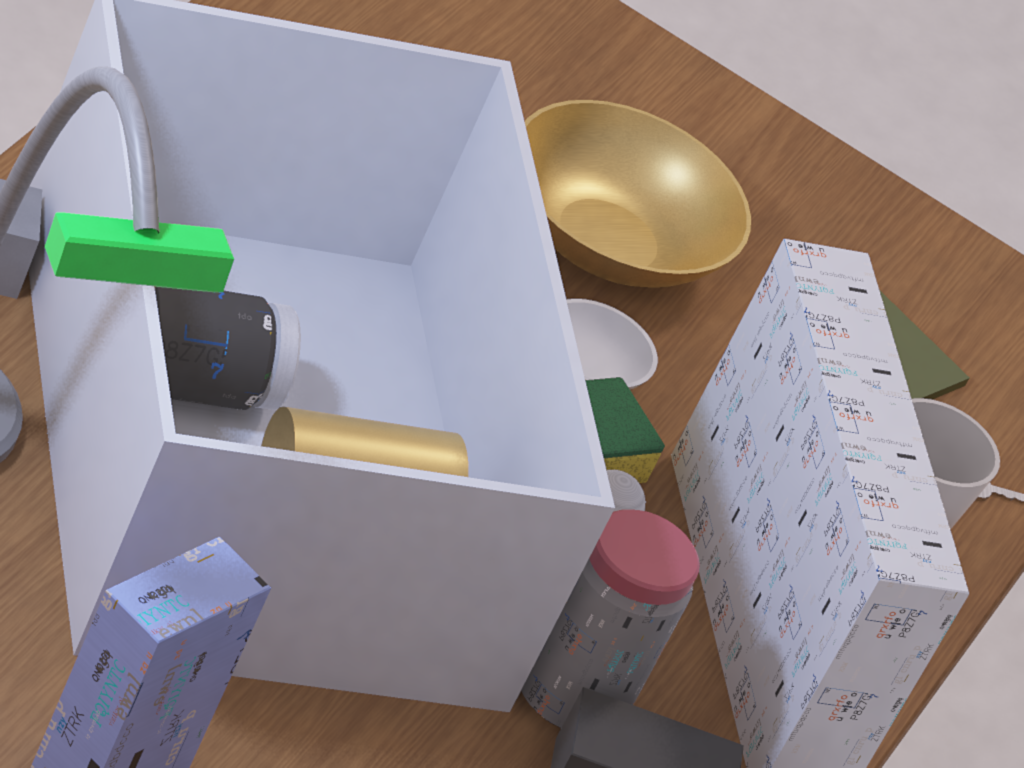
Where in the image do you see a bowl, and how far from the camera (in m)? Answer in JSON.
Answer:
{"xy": [634, 194], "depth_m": 3.072}

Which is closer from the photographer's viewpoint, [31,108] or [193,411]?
[193,411]

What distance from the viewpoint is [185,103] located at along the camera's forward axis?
9.259 ft

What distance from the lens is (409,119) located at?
112.55 inches

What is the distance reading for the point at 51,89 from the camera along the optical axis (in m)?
3.998

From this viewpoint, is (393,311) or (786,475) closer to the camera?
(786,475)

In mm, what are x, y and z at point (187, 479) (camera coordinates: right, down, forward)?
(-174, 51, 2514)

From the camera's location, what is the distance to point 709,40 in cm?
439.5

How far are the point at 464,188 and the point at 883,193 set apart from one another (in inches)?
16.61

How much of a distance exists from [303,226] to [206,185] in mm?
72

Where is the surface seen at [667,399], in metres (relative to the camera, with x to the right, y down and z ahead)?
(0.098, 0.010, 2.942)

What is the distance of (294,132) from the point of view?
2.852m

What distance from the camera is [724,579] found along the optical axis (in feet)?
9.165

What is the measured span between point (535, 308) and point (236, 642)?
35.0 cm

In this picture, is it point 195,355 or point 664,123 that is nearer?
point 195,355

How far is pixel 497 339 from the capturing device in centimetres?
277.6

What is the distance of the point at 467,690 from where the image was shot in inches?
105.01

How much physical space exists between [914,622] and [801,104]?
1.798 metres
